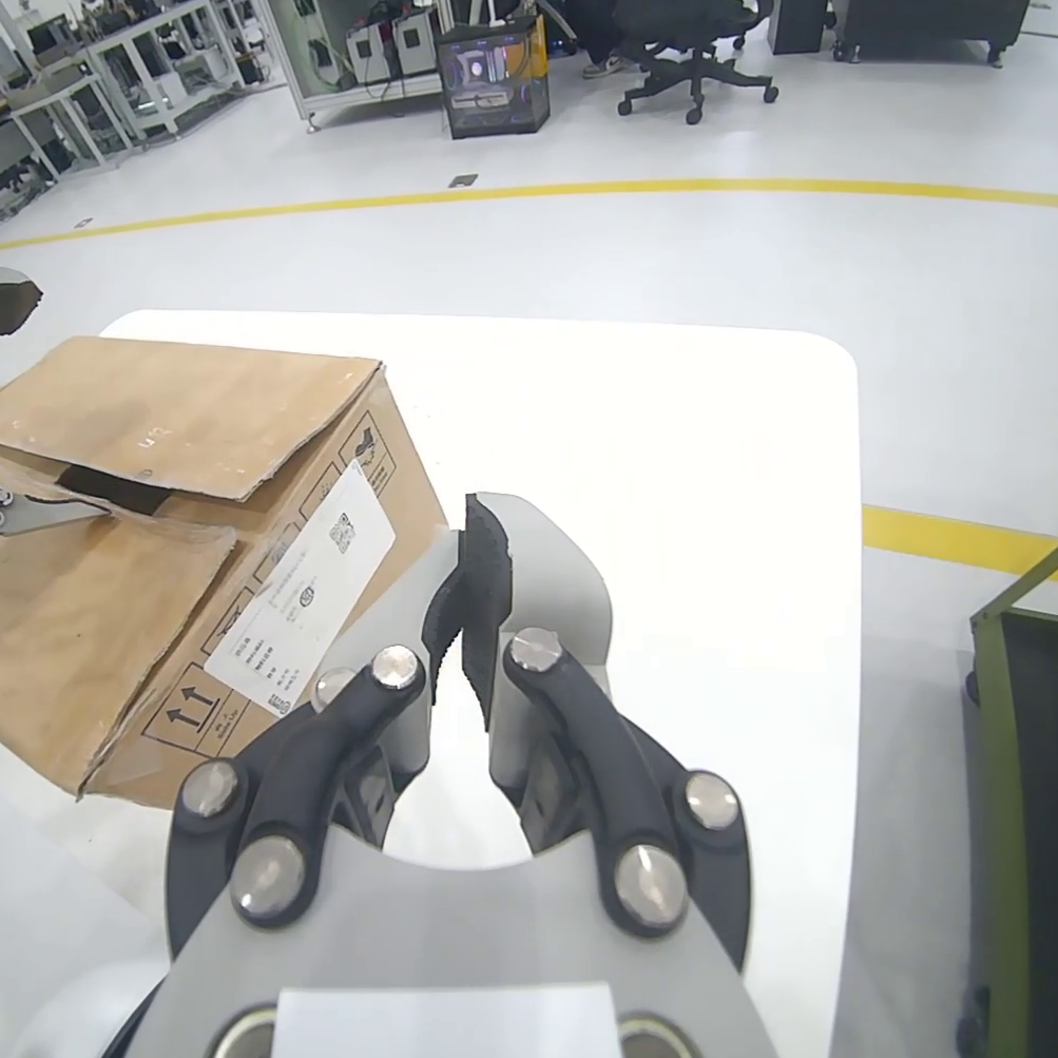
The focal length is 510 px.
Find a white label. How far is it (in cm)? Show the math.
Position in the image: (300, 587)
Opposite edges: (242, 694), (378, 503)
Size in the image = sqrt((378 - 242)^2 + (694 - 503)^2) = 234 px
Actual size: about 12.6 cm
Distance = focal length * actual size / size in the image = 510 * 12.6 / 234 = 27.5 cm
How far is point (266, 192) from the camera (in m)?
2.651
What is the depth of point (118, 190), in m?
3.295
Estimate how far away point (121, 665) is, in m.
0.204
